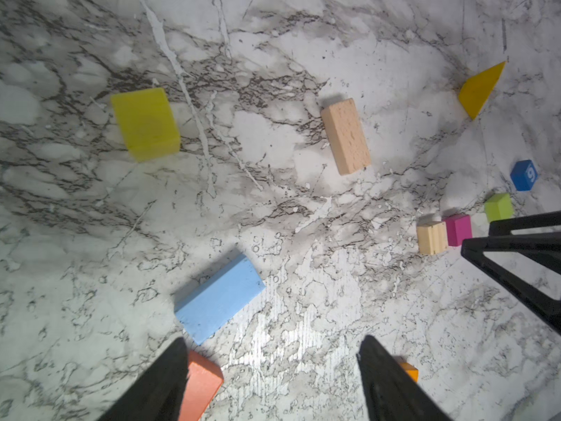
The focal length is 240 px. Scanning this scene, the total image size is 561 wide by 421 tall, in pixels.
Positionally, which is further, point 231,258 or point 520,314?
point 520,314

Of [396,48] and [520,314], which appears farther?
[520,314]

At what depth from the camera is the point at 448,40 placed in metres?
0.300

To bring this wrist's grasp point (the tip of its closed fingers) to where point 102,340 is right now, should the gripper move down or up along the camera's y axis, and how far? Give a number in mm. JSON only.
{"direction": "down", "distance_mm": 26}

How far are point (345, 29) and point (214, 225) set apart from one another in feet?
0.707

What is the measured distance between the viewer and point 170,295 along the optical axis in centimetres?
16.5

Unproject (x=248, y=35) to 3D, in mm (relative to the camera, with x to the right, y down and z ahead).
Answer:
(-26, -133, 194)

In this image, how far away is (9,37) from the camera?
0.134 metres

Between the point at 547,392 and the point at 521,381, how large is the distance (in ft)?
0.309

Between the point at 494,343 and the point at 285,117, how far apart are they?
0.402 metres

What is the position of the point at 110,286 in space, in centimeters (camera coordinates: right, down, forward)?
(-11.2, 4.7, 15.0)

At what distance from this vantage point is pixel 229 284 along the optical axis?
168 millimetres

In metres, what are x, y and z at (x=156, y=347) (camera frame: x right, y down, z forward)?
(-0.088, 0.090, 0.161)

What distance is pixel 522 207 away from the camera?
36.7 cm

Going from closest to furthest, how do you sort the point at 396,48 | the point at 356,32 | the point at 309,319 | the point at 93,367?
the point at 93,367 < the point at 309,319 < the point at 356,32 < the point at 396,48

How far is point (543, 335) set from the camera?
392 millimetres

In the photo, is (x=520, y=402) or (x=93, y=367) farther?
(x=520, y=402)

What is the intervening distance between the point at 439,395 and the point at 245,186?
328mm

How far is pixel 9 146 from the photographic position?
13.2cm

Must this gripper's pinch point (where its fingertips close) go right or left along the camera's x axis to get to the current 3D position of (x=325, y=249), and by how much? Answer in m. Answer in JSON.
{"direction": "right", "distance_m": 0.046}

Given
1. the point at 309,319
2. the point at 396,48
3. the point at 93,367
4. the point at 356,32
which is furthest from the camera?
the point at 396,48

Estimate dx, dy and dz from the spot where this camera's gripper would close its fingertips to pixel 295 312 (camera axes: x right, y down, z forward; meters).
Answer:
(0.017, 0.031, 0.113)

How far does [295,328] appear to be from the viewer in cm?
20.6

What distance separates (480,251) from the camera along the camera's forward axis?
19.6 cm

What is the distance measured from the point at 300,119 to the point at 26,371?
249mm

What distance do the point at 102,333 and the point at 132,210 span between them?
0.077m

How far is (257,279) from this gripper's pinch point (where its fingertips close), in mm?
86
